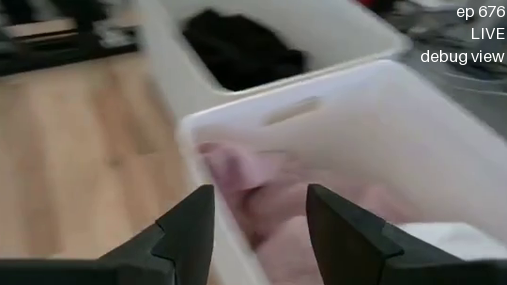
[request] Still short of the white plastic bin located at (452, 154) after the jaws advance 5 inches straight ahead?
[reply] yes
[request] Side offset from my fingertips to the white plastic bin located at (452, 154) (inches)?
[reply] right: 10
